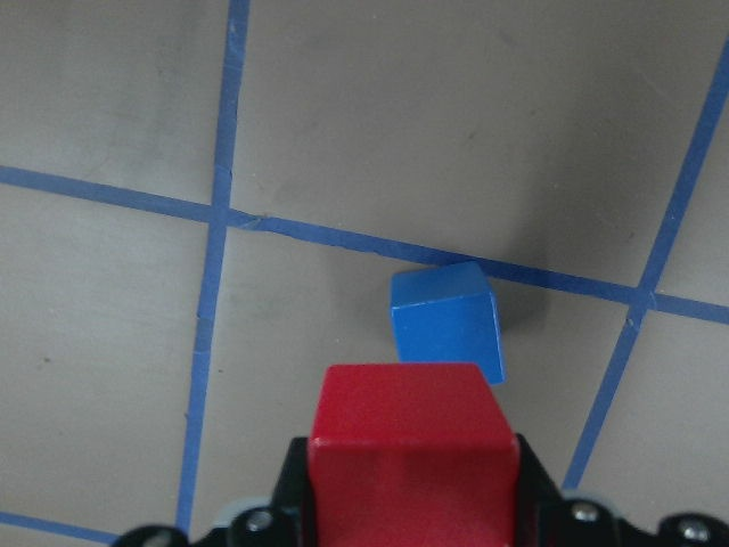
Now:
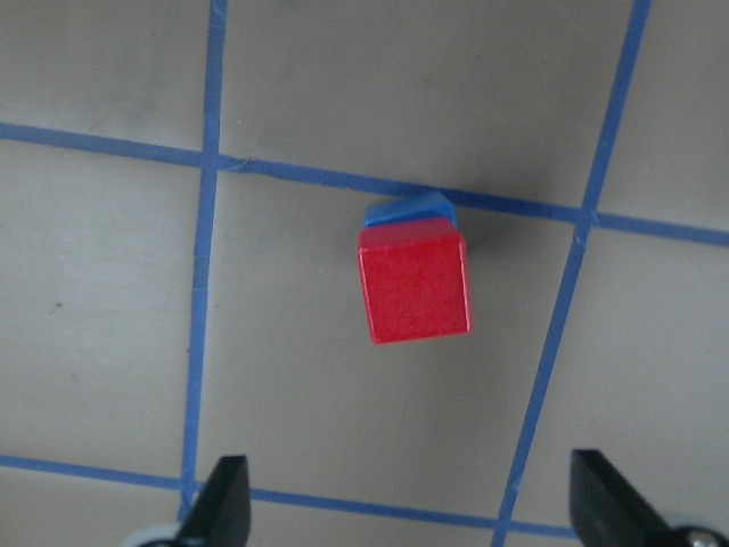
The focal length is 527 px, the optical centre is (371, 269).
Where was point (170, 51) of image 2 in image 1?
[178, 93]
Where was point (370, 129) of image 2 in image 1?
[402, 189]
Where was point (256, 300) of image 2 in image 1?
[264, 367]
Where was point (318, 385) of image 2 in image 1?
hidden
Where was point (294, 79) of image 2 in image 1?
[318, 130]
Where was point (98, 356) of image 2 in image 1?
[89, 416]
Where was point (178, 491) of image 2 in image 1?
out of view
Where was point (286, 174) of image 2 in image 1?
[304, 235]
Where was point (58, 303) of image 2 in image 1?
[47, 359]
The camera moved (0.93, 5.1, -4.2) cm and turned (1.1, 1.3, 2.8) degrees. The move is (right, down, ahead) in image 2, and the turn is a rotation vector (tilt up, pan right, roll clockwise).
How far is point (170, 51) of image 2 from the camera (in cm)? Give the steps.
In image 1: (178, 93)
Lens distortion: small
Without the rotation = (178, 93) rotated by (-1.1, -1.3, -2.8) degrees = (157, 113)
Disparity in y = 113 - 51 = 62 px
Pixels from centre = 113 - 269 = -156 px
Depth = (focal length * move down - pixels from centre * move ahead) / disparity = (527 * 5.1 - (-156) * (-4.2)) / 62 = (2687.7 - 655.2) / 62 = 2032.5 / 62 = 32.8 cm
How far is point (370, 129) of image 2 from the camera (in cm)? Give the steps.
In image 1: (402, 189)
Lens distortion: small
Without the rotation = (402, 189) rotated by (-1.1, -1.3, -2.8) degrees = (386, 198)
Disparity in y = 198 - 129 = 69 px
Pixels from centre = 198 - 269 = -71 px
Depth = (focal length * move down - pixels from centre * move ahead) / disparity = (527 * 5.1 - (-71) * (-4.2)) / 69 = (2687.7 - 298.2) / 69 = 2389.5 / 69 = 34.6 cm
